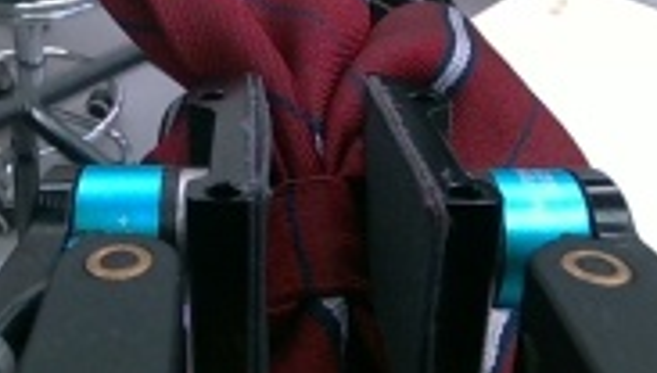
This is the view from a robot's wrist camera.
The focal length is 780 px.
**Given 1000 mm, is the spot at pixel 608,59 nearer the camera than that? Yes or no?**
yes

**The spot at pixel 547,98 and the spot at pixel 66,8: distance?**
725 mm

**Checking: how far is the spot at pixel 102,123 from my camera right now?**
1408 mm

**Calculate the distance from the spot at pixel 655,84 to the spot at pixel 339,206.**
583 mm

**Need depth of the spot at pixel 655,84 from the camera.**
625 mm

